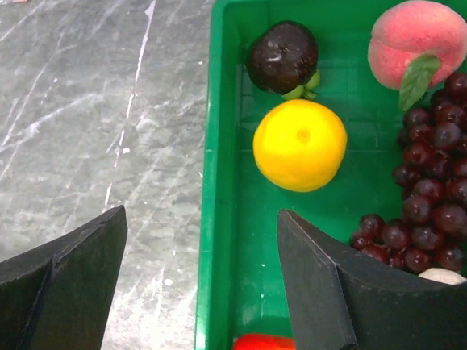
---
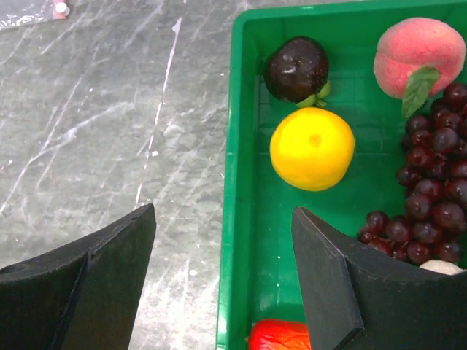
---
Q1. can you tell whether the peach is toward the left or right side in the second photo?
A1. Right

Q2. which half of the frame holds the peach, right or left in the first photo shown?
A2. Right

